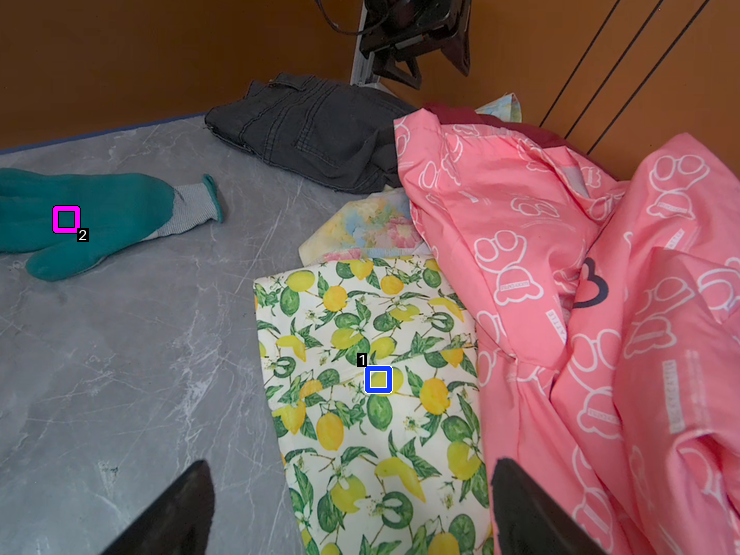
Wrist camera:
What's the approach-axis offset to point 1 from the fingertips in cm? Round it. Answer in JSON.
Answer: {"estimate_cm": 13}
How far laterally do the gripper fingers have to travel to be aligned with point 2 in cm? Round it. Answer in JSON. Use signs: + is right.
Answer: {"right_cm": -26}
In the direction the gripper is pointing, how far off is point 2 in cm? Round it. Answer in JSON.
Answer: {"estimate_cm": 25}
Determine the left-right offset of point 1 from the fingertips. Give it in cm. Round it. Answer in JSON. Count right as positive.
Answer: {"right_cm": 2}
